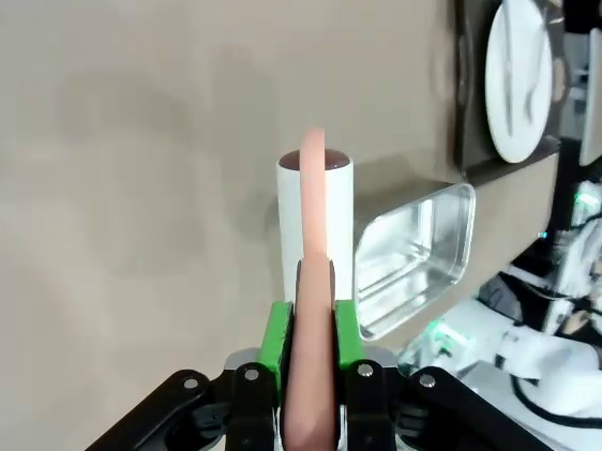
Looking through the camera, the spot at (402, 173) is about 401 millimeters away.
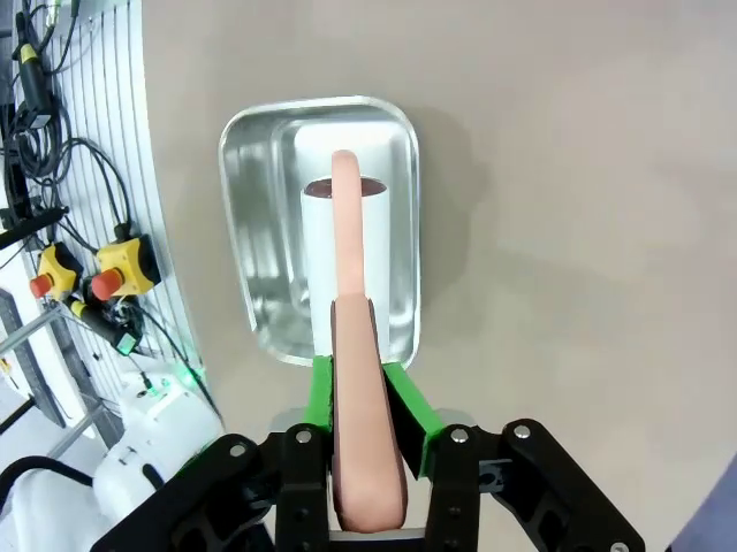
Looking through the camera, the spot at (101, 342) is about 725 millimeters away.
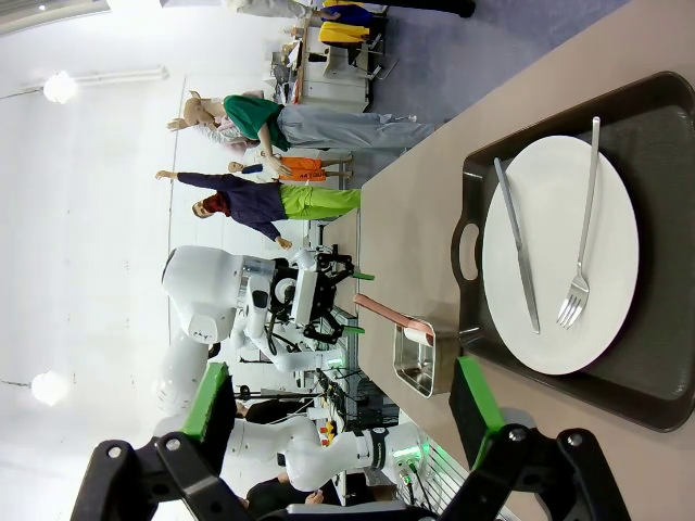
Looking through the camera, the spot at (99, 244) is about 4068 millimeters away.
